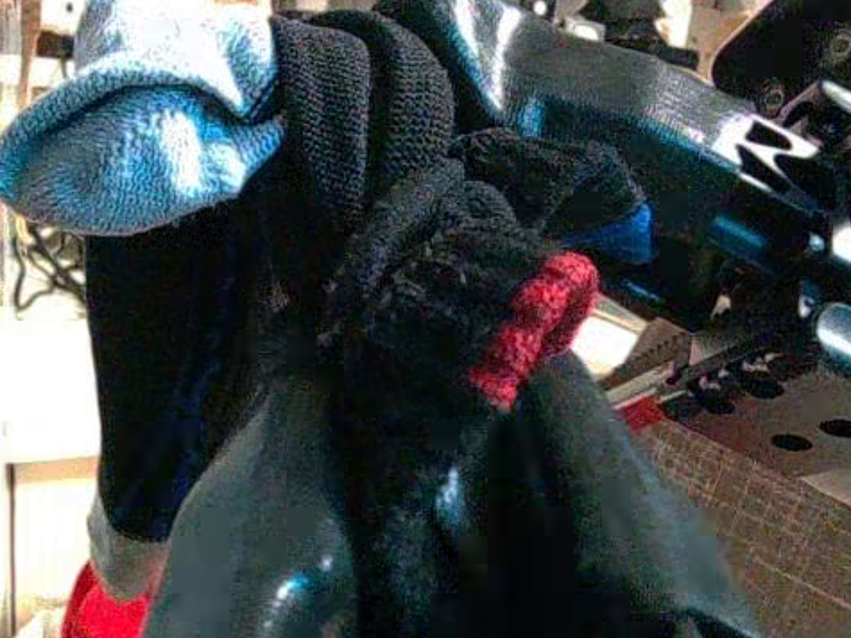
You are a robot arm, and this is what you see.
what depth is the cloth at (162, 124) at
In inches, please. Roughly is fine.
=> 3 inches
